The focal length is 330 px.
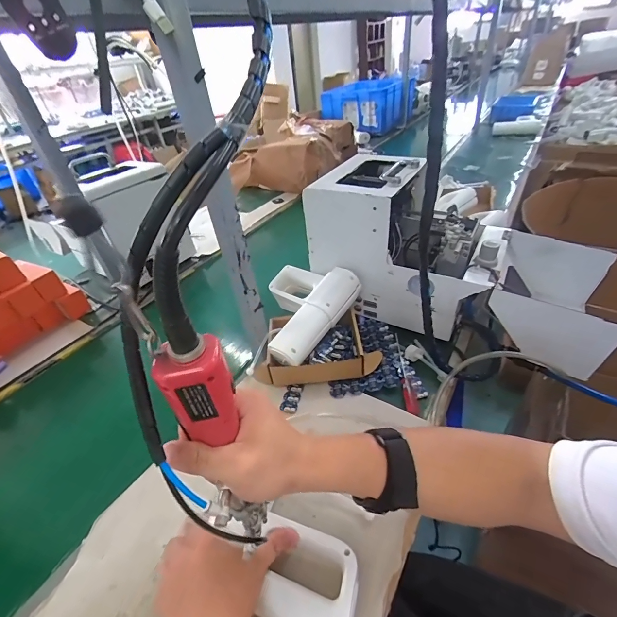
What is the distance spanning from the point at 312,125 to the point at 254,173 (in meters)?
0.324

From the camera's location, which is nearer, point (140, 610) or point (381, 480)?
point (381, 480)

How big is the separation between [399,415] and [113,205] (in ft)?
3.347

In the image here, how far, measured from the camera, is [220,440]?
24.5 cm

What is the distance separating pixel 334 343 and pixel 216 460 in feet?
1.312

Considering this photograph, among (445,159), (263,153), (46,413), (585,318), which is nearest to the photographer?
(585,318)

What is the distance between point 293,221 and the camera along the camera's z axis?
4.364 ft

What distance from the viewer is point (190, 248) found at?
1.010m

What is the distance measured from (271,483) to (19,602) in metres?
0.698

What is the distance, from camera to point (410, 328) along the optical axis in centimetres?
66.2

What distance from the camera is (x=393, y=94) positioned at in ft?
6.393

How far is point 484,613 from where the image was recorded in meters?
0.431

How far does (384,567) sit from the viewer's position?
383 mm

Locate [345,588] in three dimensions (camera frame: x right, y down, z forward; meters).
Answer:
(0.037, 0.279, 0.330)

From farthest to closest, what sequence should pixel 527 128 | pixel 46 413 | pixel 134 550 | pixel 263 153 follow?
1. pixel 527 128
2. pixel 263 153
3. pixel 46 413
4. pixel 134 550

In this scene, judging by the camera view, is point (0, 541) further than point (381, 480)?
Yes

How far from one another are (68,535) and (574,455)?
0.923 metres

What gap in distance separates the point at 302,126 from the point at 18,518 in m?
1.523

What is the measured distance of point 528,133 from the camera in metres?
1.988

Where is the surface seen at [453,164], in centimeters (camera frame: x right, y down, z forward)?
(66.1, -65.7, 151.4)

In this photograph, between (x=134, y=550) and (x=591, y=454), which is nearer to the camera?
(x=591, y=454)

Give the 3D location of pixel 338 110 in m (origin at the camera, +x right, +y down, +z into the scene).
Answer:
(0.186, -1.215, 2.032)

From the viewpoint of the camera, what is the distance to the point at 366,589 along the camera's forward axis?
1.207ft
